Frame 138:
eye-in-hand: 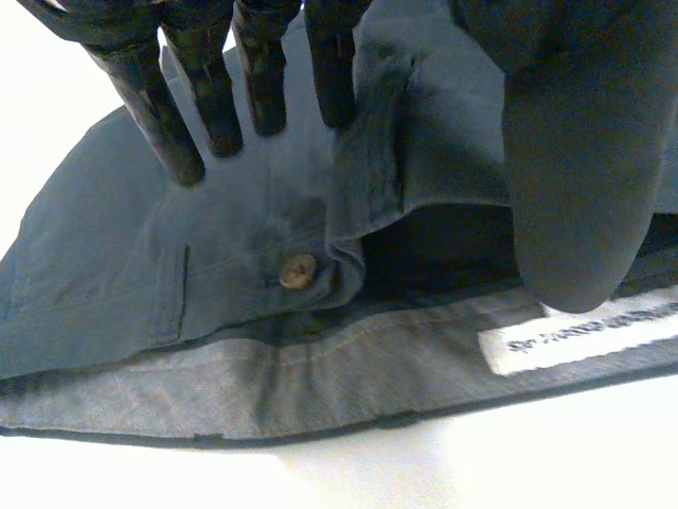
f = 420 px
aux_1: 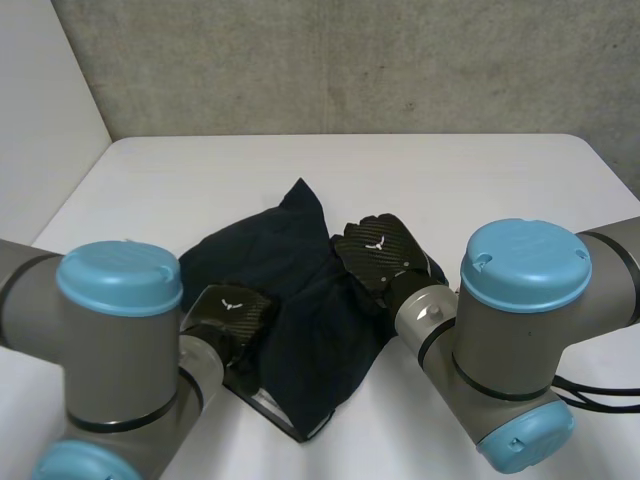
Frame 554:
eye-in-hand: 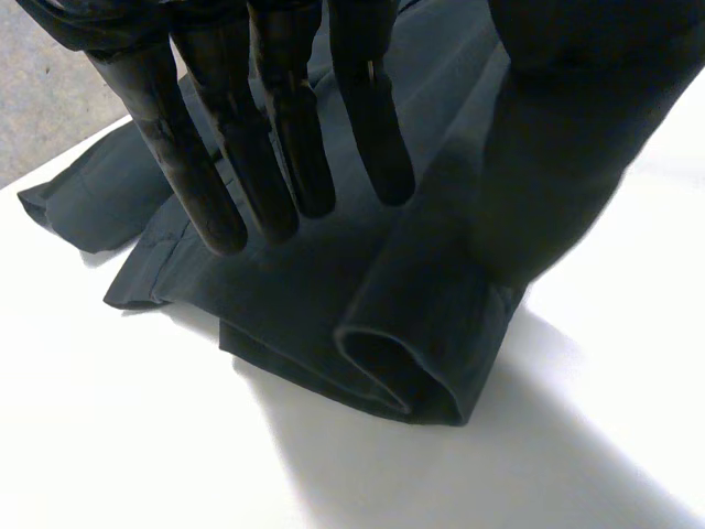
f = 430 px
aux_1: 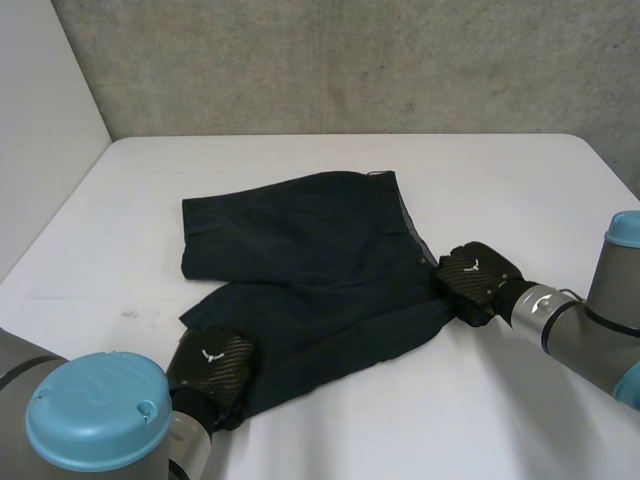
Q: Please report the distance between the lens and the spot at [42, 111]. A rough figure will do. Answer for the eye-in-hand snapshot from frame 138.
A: around 596 millimetres
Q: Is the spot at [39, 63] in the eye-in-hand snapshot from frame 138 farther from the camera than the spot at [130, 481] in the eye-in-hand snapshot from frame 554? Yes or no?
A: yes
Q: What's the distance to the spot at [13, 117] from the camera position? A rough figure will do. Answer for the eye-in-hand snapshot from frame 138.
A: around 580 millimetres
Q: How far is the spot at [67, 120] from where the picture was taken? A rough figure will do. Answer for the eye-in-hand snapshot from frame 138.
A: around 616 millimetres
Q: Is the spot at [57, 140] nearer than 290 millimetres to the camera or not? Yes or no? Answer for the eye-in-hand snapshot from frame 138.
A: no
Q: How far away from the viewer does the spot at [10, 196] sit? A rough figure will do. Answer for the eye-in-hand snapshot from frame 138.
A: around 510 millimetres
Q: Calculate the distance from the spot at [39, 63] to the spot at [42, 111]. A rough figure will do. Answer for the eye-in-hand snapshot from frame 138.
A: around 65 millimetres
